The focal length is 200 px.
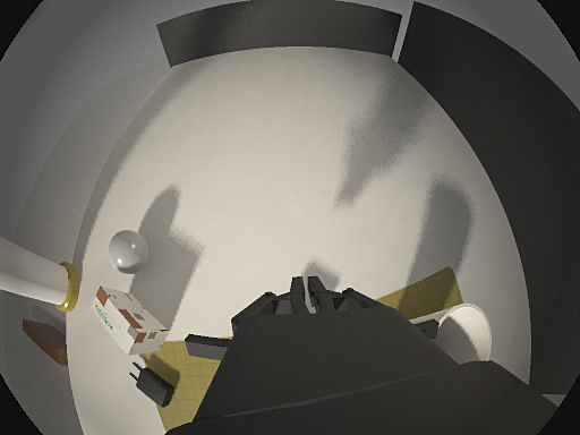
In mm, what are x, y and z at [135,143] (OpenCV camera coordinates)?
(-335, -161, 335)

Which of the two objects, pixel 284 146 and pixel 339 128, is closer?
pixel 284 146

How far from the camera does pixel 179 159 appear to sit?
0.993 ft

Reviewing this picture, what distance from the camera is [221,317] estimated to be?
0.198 meters

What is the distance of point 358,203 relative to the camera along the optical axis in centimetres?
26.1

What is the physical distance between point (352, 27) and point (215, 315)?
2.887ft

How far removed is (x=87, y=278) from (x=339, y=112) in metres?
0.540

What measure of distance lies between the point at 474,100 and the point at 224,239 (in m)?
0.652

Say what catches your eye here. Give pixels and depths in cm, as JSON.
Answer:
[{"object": "ball", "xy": [128, 252], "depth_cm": 18.1}, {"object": "box", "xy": [128, 322], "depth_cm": 13.6}, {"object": "plug", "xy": [153, 386], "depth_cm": 13.9}]

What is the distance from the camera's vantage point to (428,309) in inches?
7.62

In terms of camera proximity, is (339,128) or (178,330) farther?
(339,128)

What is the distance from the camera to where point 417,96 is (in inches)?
16.14

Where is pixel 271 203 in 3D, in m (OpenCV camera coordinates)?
(-0.024, -0.018, 0.261)

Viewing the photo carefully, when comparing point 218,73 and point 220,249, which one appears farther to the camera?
point 218,73

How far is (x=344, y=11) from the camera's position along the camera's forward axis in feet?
1.384

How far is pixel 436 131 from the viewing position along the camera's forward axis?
34.2 centimetres

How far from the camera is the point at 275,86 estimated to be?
1.311 feet

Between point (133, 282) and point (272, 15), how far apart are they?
31.62 inches
